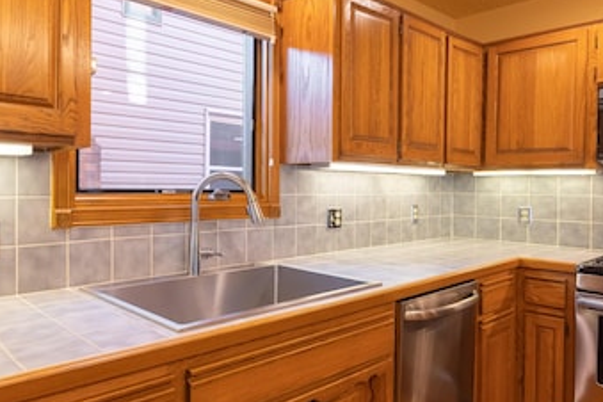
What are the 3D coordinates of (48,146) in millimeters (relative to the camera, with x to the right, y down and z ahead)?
(-693, -148, 1257)

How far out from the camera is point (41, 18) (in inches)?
44.1

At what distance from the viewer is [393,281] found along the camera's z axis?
1849mm

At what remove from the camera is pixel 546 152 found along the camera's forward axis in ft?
9.12

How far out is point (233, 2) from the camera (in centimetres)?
197

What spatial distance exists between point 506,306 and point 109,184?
188 centimetres

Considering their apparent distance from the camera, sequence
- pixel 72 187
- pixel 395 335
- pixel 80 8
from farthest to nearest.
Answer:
1. pixel 395 335
2. pixel 72 187
3. pixel 80 8

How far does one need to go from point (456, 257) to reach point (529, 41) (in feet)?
4.18

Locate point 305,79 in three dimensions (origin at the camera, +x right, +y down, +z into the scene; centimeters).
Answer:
(0, -53, 211)

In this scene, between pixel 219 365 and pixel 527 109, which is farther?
pixel 527 109

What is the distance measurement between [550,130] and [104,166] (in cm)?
229

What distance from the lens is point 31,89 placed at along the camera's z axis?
1.12m

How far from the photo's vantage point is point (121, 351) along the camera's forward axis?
102cm

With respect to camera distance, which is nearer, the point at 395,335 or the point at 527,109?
the point at 395,335

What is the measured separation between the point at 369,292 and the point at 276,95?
982 millimetres

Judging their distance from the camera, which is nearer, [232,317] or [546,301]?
[232,317]

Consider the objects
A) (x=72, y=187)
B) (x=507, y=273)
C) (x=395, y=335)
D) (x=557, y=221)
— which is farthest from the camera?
(x=557, y=221)

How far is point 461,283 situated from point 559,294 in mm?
622

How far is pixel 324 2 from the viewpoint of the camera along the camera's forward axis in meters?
2.02

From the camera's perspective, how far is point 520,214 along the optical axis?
316 centimetres

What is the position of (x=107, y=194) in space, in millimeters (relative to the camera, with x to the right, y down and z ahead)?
(-687, -23, 1654)

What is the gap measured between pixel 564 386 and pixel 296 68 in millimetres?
1885

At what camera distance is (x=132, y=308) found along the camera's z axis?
4.33ft
